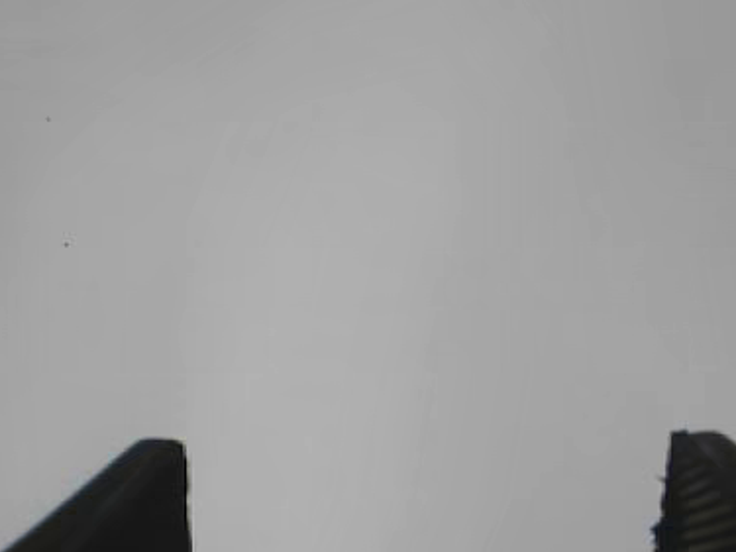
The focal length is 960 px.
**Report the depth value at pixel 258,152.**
about 19.1 inches

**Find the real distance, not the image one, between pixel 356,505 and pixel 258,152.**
about 7.7 inches

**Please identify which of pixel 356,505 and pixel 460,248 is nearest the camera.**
pixel 356,505

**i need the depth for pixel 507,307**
about 16.9 inches

